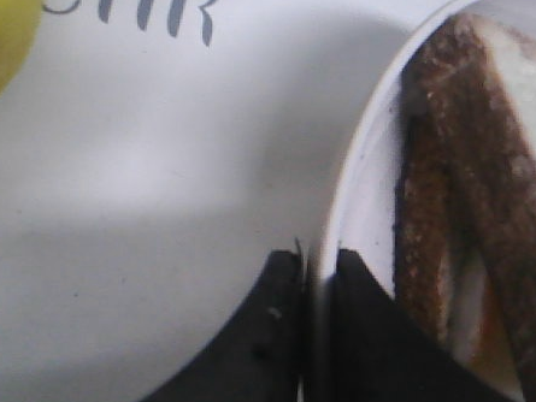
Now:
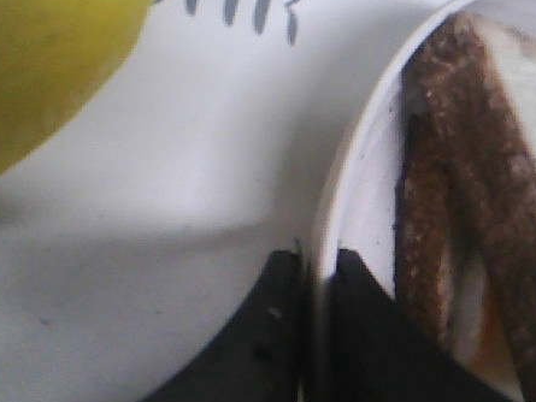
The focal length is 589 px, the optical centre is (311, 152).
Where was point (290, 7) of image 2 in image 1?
[205, 10]
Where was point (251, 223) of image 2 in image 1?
[171, 210]
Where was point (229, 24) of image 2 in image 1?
[143, 28]
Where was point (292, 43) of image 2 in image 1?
[207, 44]
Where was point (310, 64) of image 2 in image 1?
[226, 61]
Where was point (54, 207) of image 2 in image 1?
out of view
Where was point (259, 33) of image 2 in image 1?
[174, 34]
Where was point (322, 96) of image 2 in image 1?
[239, 91]
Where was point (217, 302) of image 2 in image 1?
[139, 284]
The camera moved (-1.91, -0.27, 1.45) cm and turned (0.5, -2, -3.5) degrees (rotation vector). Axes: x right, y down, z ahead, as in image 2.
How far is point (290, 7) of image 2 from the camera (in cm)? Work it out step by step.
Same point in image 1: (205, 10)
Lens distortion: small
Corrected for the turn = (205, 10) rotated by (-0.5, 2, 3.5) degrees = (235, 11)
Shift in x = 235 - 290 = -55 px
Pixels from centre = 235 - 311 = -76 px
Depth = (focal length · move right - pixels from centre · move ahead) / shift = (589 · (-1.91) - (-76) · 1.45) / (-55) = (-1124.99 - (-110.2)) / (-55) = -1014.79 / (-55) = 18.5 cm
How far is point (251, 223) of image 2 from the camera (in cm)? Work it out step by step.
Same point in image 1: (171, 210)
Lens distortion: small
Corrected for the turn = (171, 210) rotated by (-0.5, 2, 3.5) degrees = (189, 207)
Shift in x = 189 - 251 = -62 px
Pixels from centre = 189 - 311 = -122 px
Depth = (focal length · move right - pixels from centre · move ahead) / shift = (589 · (-1.91) - (-122) · 1.45) / (-62) = (-1124.99 - (-176.9)) / (-62) = -948.09 / (-62) = 15.3 cm
